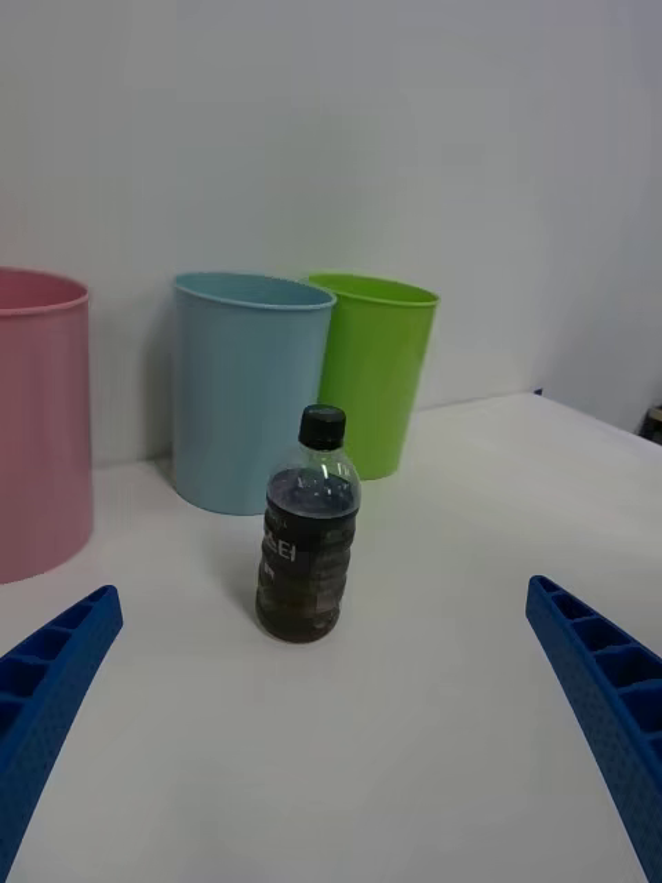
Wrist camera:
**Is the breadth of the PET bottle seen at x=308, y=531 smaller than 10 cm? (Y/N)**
Y.

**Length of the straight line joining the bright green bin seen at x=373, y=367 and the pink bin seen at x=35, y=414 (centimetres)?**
34.0 cm.

